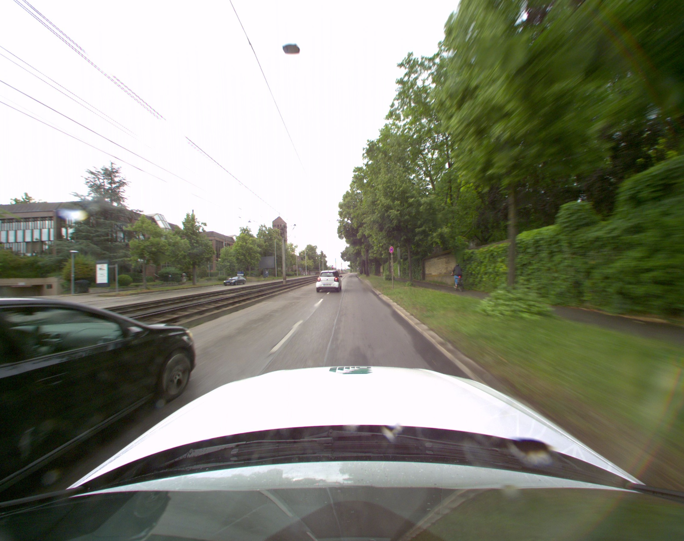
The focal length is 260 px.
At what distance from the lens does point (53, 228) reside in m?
36.1

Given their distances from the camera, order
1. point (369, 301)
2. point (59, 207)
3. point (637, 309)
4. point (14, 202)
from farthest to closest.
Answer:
point (14, 202), point (59, 207), point (369, 301), point (637, 309)

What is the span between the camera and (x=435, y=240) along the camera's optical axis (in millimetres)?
15338

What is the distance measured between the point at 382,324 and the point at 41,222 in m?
51.4

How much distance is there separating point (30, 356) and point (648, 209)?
33.2 ft

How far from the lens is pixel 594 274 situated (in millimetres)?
7011

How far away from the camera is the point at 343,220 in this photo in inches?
1387

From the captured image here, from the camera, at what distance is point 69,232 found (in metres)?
34.7

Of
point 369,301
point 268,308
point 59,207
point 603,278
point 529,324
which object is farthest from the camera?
point 59,207

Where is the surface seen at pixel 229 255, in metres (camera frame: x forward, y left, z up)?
(46.16, 21.24, 2.40)

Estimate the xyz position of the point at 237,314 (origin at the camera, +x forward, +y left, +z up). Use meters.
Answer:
(9.49, 4.03, -1.68)

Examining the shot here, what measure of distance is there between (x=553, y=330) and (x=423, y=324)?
2599mm

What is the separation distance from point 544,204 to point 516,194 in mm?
10470

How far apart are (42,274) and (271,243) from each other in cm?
4527

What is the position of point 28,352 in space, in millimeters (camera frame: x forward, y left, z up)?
(1903, 2364, -614)

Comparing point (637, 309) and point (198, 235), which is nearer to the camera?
point (637, 309)

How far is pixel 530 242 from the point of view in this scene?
10.2m

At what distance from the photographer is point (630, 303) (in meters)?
6.51

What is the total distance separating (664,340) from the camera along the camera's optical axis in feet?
13.5

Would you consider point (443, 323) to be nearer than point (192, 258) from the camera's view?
Yes

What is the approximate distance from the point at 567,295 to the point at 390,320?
5.93 m

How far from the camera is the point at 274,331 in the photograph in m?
6.58

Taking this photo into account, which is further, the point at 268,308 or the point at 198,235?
the point at 198,235
